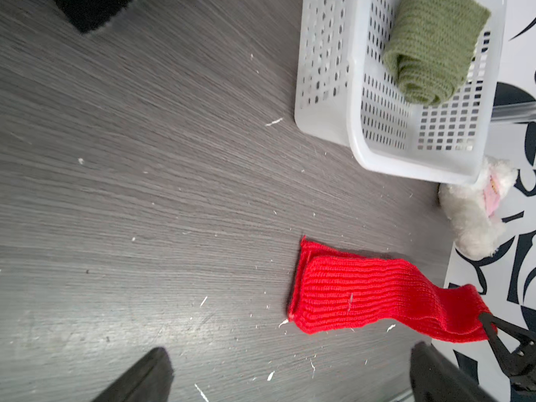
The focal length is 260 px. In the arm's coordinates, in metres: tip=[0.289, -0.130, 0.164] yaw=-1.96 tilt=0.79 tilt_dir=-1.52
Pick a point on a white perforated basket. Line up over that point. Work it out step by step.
White perforated basket: pixel (362, 154)
Spot straight below the gripper: (158, 264)
Error right in the picture: about 0.111 m
Error up in the picture: about 0.078 m
Picture right, in the arm's axes = (cos(yaw), sin(yaw)) = (cos(-1.96), sin(-1.96)) = (-0.379, -0.925)
Picture up, in the arm's axes = (-sin(yaw), cos(yaw)) = (0.925, -0.379)
Move = error right * picture right + error up * picture up = 0.111 * (-0.379, -0.925) + 0.078 * (0.925, -0.379) = (0.030, -0.132) m
Target = tip + move = (0.289, -0.130) + (0.030, -0.132) = (0.319, -0.262) m
Distance to move = sqrt(0.030^2 + (-0.132)^2) = 0.135 m
Already lined up (within 0.02 m)? 0.135 >= 0.02, so no
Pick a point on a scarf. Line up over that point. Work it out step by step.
Scarf: pixel (351, 298)
Spot straight below the gripper: (158, 264)
Error right in the picture: about 0.247 m
Error up in the picture: about -0.101 m
Picture right, in the arm's axes = (cos(yaw), sin(yaw)) = (cos(-1.96), sin(-1.96)) = (-0.379, -0.925)
Picture up, in the arm's axes = (-sin(yaw), cos(yaw)) = (0.925, -0.379)
Move = error right * picture right + error up * picture up = 0.247 * (-0.379, -0.925) + (-0.101) * (0.925, -0.379) = (-0.187, -0.190) m
Target = tip + move = (0.289, -0.130) + (-0.187, -0.190) = (0.102, -0.320) m
Distance to move = sqrt((-0.187)^2 + (-0.190)^2) = 0.267 m
Already lined up (within 0.02 m)? 0.267 >= 0.02, so no
